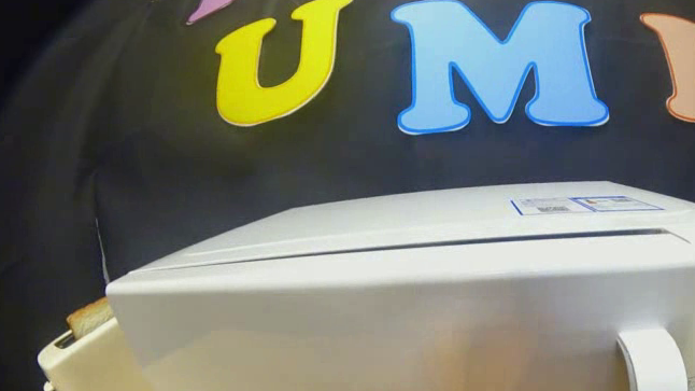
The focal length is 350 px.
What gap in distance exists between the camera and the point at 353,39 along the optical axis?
0.602 meters

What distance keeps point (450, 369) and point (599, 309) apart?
0.059 m

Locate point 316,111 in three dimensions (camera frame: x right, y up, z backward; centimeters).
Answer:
(-6.4, 17.3, -62.2)

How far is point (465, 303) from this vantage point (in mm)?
101

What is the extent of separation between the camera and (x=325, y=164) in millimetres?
616

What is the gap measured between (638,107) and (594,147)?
126 mm

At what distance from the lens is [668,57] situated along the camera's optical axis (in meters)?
0.401

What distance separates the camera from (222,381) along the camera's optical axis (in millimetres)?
154

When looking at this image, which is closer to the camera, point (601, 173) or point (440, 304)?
point (440, 304)

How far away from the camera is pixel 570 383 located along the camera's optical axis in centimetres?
8.9

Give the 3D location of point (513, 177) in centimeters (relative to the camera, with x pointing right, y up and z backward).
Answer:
(25.4, 4.1, -51.1)

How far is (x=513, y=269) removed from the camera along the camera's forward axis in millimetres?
95

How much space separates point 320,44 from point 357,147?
25.8cm

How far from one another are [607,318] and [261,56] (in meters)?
0.749

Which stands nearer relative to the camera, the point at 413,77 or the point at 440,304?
the point at 440,304

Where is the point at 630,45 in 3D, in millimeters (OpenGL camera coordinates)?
(436, 358, -431)

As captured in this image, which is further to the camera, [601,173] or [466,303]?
[601,173]

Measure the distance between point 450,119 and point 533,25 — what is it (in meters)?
0.255

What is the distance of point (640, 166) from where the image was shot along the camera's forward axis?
0.430 meters

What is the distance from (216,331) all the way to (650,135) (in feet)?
2.103

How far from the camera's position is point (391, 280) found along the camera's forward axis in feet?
0.357
